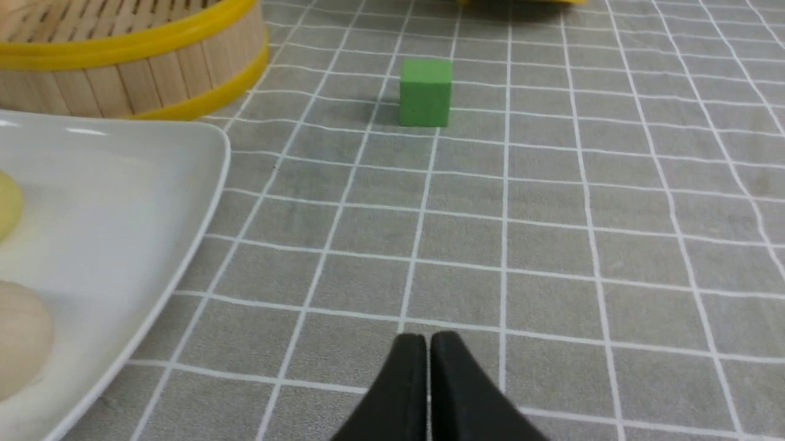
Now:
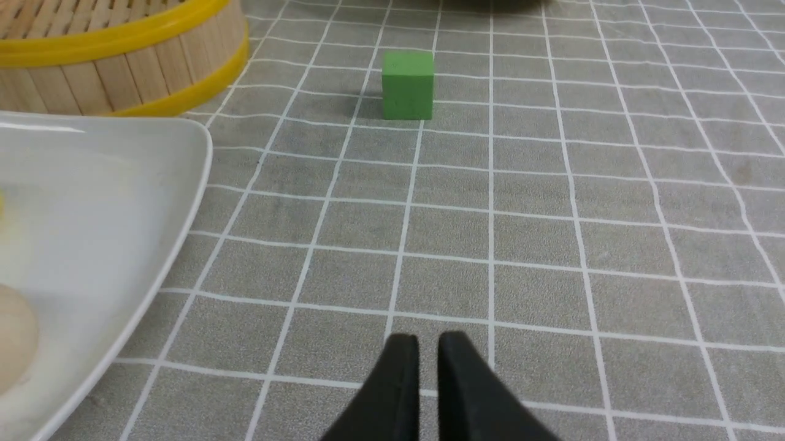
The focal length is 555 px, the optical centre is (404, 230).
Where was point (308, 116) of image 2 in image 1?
[325, 121]
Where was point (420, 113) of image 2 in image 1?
[436, 120]
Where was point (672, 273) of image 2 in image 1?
[686, 284]
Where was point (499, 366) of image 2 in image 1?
[510, 374]
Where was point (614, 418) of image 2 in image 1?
[625, 427]
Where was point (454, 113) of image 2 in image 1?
[470, 120]
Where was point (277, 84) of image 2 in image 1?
[295, 89]
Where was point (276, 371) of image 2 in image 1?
[286, 375]
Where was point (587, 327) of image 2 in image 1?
[600, 336]
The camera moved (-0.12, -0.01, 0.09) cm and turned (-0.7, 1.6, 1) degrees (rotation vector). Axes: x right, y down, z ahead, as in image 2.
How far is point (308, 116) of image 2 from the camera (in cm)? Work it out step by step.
Same point in image 1: (325, 121)
Lens distortion: small
Without the rotation = (325, 121) rotated by (0.7, -1.6, -1) degrees = (307, 115)
Disparity in x = 307 − 308 = -1 px, too small to triangulate
Depth ≈ 39.4 cm
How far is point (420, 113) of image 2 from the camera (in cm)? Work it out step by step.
Same point in image 1: (436, 120)
Lens distortion: small
Without the rotation = (436, 120) rotated by (0.7, -1.6, -1) degrees = (419, 113)
Disparity in x = 419 − 420 = -1 px, too small to triangulate
Depth ≈ 38.9 cm
